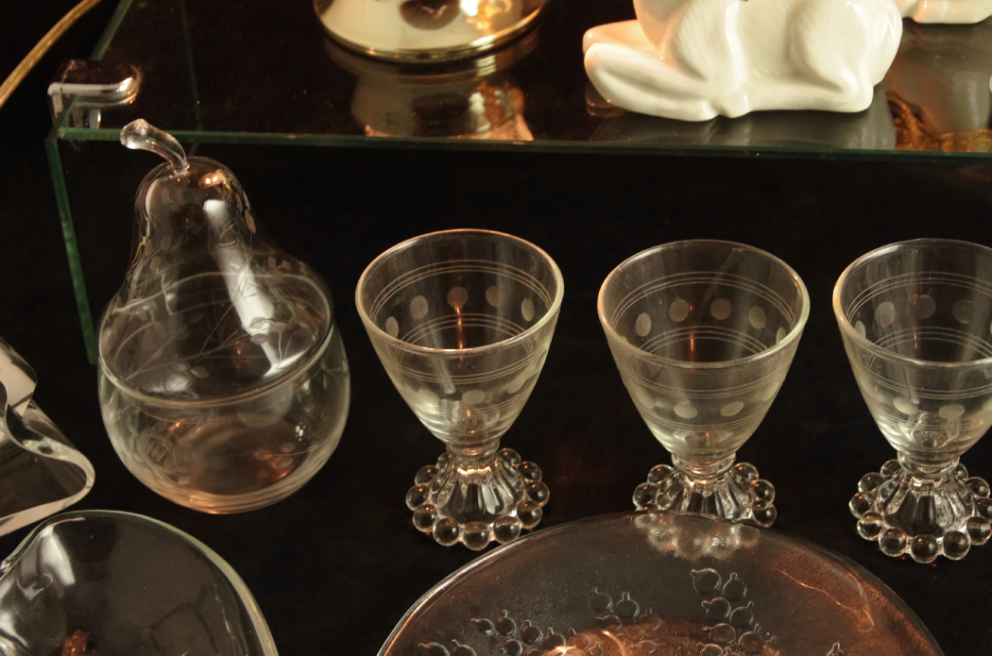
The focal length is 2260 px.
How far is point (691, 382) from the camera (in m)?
0.721
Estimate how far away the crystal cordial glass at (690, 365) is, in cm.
75.5
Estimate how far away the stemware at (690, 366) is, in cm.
75.5
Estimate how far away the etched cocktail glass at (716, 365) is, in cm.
75.5
